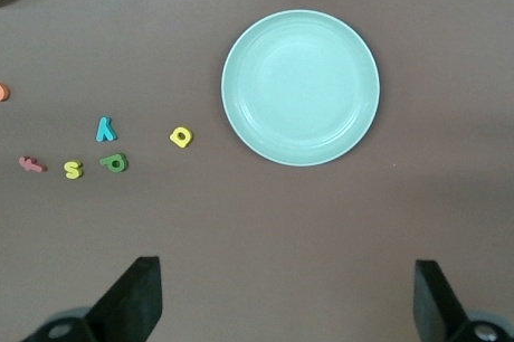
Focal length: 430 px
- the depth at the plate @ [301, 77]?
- That's 0.562 m.
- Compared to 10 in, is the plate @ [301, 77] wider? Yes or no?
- No
